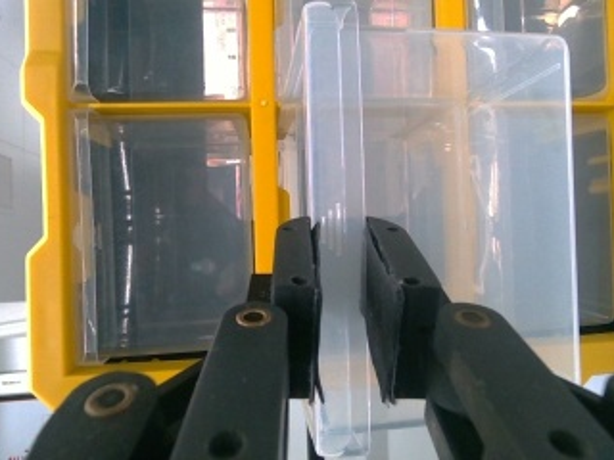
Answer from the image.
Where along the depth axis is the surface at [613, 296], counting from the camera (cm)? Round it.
About 23 cm from the camera.
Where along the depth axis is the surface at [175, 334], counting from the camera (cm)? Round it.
About 20 cm from the camera.
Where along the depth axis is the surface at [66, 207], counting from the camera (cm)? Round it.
About 18 cm from the camera.
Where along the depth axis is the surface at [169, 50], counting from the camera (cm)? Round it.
About 20 cm from the camera.
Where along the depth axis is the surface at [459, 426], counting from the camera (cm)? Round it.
About 7 cm from the camera.
